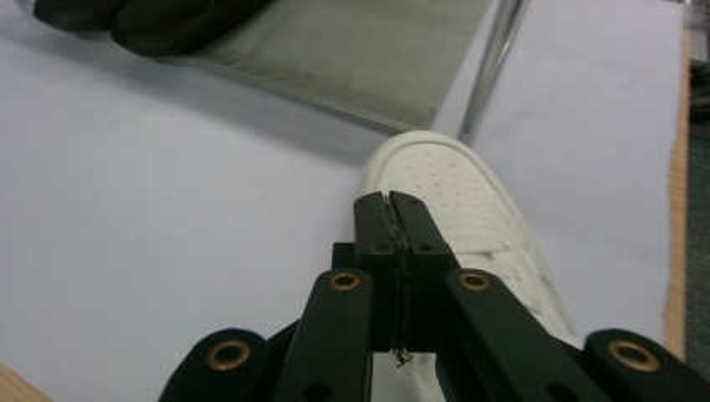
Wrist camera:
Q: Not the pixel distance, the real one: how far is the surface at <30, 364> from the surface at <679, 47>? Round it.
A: 53 cm
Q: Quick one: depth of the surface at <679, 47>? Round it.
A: 31 cm
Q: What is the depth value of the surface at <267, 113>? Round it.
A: 30 cm
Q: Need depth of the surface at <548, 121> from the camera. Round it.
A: 28 cm
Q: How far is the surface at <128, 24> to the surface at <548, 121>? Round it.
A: 36 cm
